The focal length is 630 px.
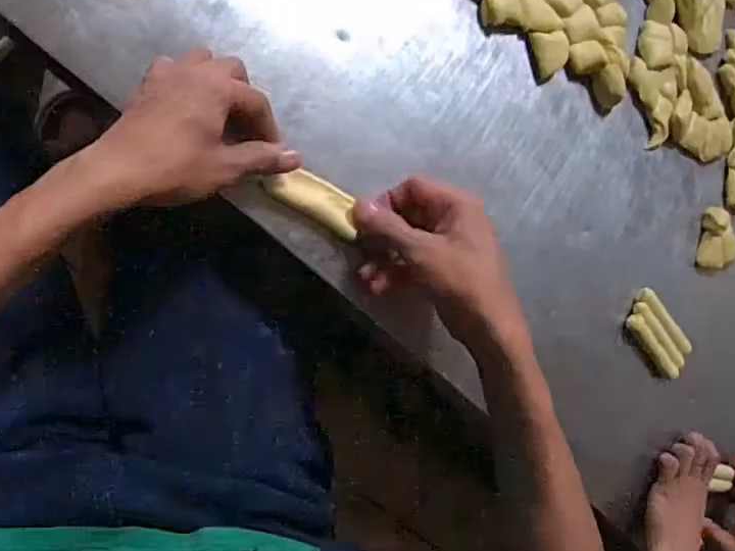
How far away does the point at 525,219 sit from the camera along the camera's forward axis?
19.93 inches

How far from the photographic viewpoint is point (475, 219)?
1.316ft

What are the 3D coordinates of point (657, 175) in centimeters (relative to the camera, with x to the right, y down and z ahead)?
(29.6, -9.3, 58.0)

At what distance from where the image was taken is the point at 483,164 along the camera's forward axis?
48.8cm

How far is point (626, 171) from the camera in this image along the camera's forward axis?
22.08 inches

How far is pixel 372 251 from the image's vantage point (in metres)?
0.44

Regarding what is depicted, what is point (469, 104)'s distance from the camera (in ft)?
1.58

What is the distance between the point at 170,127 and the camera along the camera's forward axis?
318 millimetres

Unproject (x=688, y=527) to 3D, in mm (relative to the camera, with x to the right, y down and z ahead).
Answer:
(339, 255, 545)

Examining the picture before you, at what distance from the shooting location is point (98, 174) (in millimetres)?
301

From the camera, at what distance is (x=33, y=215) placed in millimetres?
278

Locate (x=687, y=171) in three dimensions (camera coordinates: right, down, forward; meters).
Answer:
(0.347, -0.101, 0.604)
